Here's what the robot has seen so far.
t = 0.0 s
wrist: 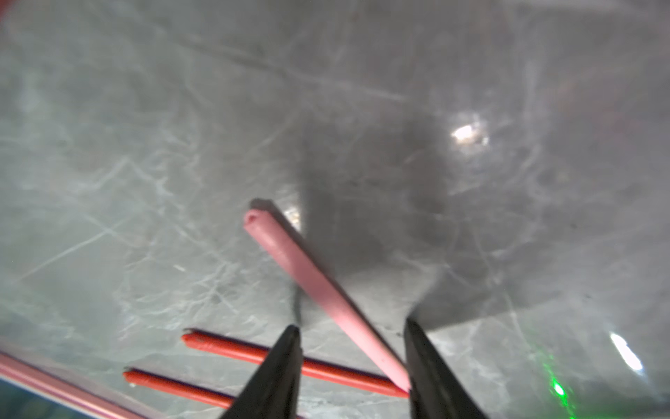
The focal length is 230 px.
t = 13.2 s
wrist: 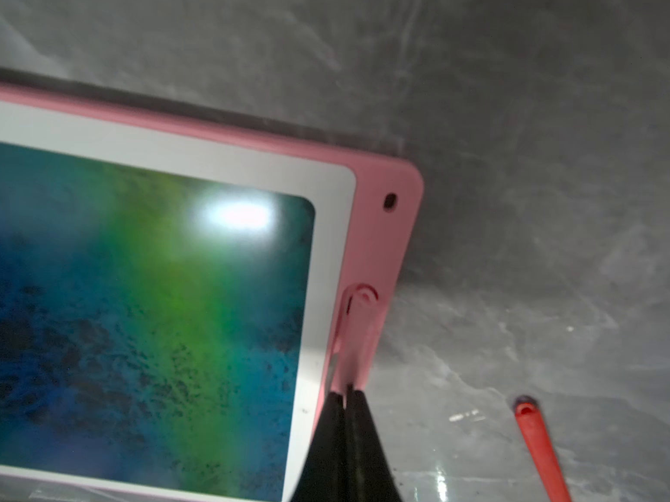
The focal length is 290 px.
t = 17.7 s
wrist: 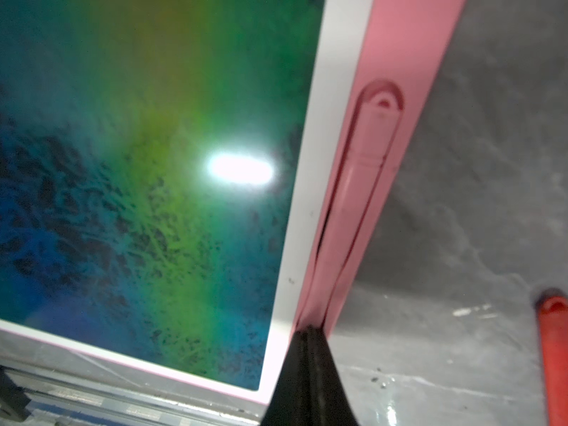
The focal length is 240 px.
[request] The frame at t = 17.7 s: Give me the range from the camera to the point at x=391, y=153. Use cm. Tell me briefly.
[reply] I'd estimate 6 cm.
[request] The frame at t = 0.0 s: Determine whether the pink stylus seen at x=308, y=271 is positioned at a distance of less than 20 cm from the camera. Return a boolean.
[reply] True
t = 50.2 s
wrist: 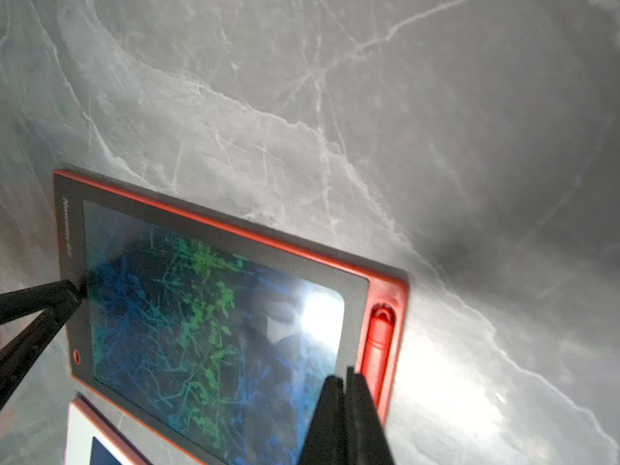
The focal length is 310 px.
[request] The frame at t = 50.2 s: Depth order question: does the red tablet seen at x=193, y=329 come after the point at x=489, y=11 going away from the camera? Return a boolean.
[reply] True
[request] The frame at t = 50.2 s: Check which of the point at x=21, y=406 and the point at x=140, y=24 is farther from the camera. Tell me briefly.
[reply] the point at x=21, y=406
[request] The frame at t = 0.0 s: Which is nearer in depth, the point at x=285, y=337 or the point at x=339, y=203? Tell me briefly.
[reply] That's the point at x=339, y=203.
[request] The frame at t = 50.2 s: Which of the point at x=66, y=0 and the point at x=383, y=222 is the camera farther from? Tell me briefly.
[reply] That would be the point at x=66, y=0.
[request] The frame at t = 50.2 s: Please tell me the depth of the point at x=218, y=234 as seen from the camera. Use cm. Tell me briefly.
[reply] That's 15 cm.
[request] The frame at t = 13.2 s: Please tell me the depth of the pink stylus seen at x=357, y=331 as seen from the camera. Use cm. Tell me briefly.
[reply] Somewhere near 9 cm.
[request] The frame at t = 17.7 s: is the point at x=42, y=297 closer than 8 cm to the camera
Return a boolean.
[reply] False
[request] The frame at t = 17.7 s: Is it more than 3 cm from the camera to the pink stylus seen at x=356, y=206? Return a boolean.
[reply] True
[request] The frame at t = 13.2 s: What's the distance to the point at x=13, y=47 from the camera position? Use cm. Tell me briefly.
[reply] Somewhere near 6 cm.
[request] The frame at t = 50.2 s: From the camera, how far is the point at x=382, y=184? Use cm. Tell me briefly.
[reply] I'd say 11 cm.
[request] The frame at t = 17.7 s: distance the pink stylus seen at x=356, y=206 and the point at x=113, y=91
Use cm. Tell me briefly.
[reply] I get 7 cm.
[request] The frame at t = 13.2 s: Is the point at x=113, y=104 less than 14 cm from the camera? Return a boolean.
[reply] True
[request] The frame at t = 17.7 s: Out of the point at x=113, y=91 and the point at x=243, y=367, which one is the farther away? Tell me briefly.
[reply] Farther: the point at x=243, y=367
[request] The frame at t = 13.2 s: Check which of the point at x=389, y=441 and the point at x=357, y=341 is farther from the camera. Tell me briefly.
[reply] The farther one is the point at x=389, y=441.
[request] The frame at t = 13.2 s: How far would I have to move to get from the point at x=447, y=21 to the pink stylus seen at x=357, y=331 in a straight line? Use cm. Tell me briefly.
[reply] Just about 8 cm.
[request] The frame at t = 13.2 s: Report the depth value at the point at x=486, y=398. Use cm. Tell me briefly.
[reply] Its depth is about 11 cm.
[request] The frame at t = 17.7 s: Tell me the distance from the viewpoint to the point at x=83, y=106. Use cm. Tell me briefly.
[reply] Roughly 7 cm.
